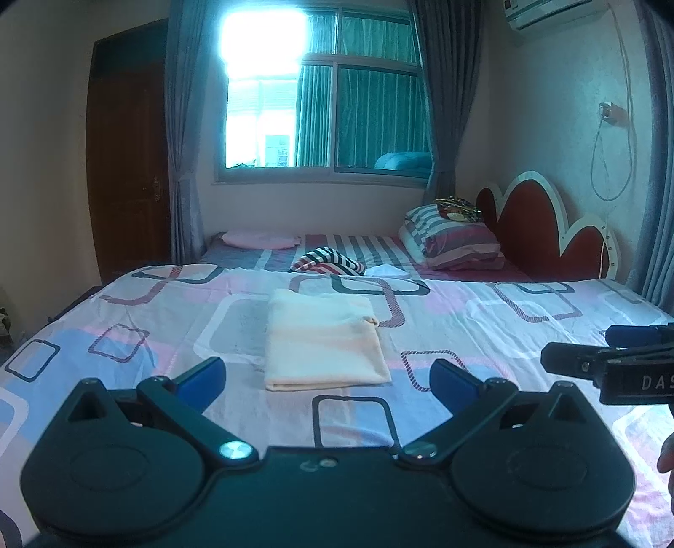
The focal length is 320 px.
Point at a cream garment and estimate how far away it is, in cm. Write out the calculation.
Position in the image: (322, 342)
Opposite edges: (266, 340), (379, 338)
Size in pixels = sqrt((379 - 266)^2 + (340 - 338)^2) = 113 px
Physical size: about 18.1 cm
Depth = focal length * physical size / size in pixels = 320 * 18.1 / 113 = 51.3 cm
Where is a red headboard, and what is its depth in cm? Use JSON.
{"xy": [544, 228], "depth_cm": 141.9}
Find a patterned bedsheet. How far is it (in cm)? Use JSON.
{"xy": [485, 321], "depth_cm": 63.1}
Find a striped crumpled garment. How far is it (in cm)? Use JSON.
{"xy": [331, 260], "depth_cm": 127.6}
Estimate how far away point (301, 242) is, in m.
2.060
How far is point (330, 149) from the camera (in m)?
2.101
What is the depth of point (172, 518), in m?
0.042
